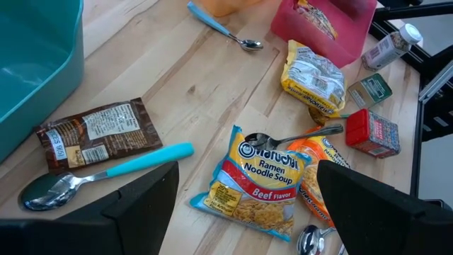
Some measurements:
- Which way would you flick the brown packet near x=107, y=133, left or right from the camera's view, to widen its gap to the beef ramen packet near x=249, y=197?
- left
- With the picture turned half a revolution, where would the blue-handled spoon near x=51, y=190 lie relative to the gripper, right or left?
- right
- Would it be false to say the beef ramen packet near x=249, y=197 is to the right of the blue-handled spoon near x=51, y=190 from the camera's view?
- no
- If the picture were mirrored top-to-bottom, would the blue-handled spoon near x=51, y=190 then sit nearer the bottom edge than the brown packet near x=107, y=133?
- no
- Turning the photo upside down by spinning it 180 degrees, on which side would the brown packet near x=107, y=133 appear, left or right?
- right
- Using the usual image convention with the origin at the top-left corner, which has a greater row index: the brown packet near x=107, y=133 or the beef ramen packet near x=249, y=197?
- the beef ramen packet
